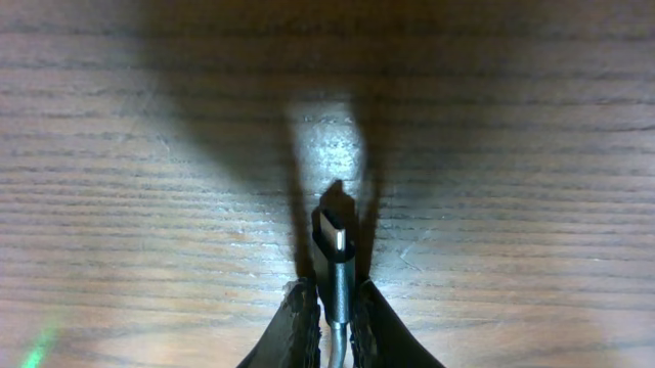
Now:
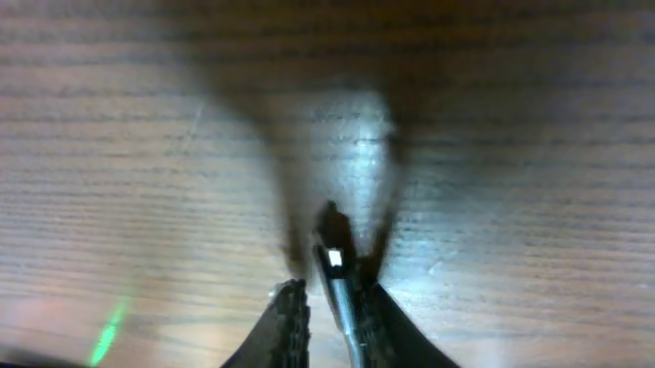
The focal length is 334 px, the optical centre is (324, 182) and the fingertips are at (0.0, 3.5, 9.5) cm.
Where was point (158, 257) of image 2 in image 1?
[101, 250]
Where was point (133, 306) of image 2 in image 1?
[66, 317]
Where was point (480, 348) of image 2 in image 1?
[446, 340]
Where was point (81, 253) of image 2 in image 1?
[2, 249]
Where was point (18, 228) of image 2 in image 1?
out of view
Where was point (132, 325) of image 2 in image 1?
[63, 343]
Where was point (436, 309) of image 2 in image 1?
[406, 298]
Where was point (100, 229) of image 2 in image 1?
[30, 216]
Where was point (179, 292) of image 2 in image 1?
[125, 295]
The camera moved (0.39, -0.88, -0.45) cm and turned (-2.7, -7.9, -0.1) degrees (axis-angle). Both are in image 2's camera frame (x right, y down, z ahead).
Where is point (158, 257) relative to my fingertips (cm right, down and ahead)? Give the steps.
Same point in image 1: (101, 250)
Lens distortion: small
With the camera's turn undone = (101, 250) rotated by (2.7, 7.9, 0.1) degrees = (164, 229)
Disparity in y = 229 - 257 = -28 px
Pixels from centre = 229 - 182 = 47 px
Depth = (focal length · move down - pixels from centre · move ahead) / disparity = (334 · (-0.88) - 47 · (-0.45)) / (-28) = (-293.92 - (-21.15)) / (-28) = -272.77 / (-28) = 9.7 cm
Right of the camera = (x - centre x) · depth / focal length = (158 - 324) · 9.7 / 334 = -4.8 cm
Down from the camera = (y - centre y) · depth / focal length = (257 - 182) · 9.7 / 334 = 2.2 cm
From the fingertips = (right, down, depth) - fingertips = (-4.8, 2.2, 9.7) - (0.0, 3.5, 9.5) = (-4.8, -1.3, 0.2) cm
Would closing now pinch that exact spot? maybe
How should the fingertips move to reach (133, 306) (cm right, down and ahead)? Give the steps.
Same point in image 1: (66, 317)
Lens distortion: small
With the camera's turn undone = (66, 317) rotated by (2.7, 7.9, 0.1) degrees = (136, 288)
Disparity in y = 288 - 306 = -18 px
Pixels from centre = 288 - 182 = 106 px
Depth = (focal length · move down - pixels from centre · move ahead) / disparity = (334 · (-0.88) - 106 · (-0.45)) / (-18) = (-293.92 - (-47.7)) / (-18) = -246.22 / (-18) = 13.7 cm
Right of the camera ≈ -8.0 cm
Down from the camera ≈ 5.1 cm
From the fingertips = (right, down, depth) - fingertips = (-8.0, 5.1, 13.7) - (0.0, 3.5, 9.5) = (-8.0, 1.6, 4.2) cm
Would closing now pinch that exact spot? no
